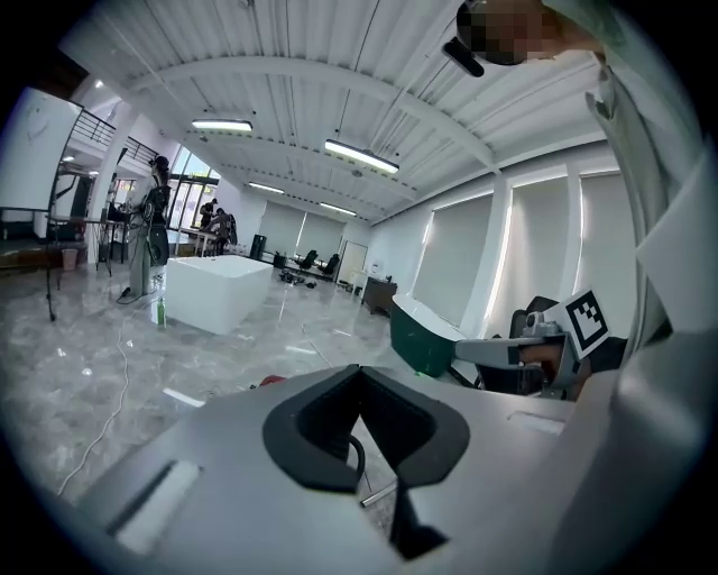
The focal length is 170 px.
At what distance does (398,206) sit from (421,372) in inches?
163.04

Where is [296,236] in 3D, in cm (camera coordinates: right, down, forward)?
(-196.7, -155.9, 511.9)

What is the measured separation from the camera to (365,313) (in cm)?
356.6

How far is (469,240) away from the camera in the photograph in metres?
2.290

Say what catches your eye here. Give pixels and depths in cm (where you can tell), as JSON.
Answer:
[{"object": "green tub", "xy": [432, 337], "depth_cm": 163.1}, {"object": "white bathtub", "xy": [219, 292], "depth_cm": 124.0}, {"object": "red vacuum cleaner", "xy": [270, 381]}]

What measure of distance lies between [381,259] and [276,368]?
434.3 centimetres

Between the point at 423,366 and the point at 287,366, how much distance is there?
1.414 meters

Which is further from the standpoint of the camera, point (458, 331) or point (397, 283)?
point (397, 283)

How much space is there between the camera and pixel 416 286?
3366 mm

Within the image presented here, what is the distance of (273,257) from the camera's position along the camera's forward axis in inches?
207.11

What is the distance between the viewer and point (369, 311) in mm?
3845

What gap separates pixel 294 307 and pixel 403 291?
7.451ft

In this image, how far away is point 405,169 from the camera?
8.935ft

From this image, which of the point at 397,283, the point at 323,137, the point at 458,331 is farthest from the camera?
the point at 397,283

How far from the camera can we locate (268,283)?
253.3cm

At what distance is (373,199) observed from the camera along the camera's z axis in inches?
181.01

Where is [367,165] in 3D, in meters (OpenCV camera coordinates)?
(0.182, -2.379, 2.954)

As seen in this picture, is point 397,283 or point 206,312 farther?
point 397,283
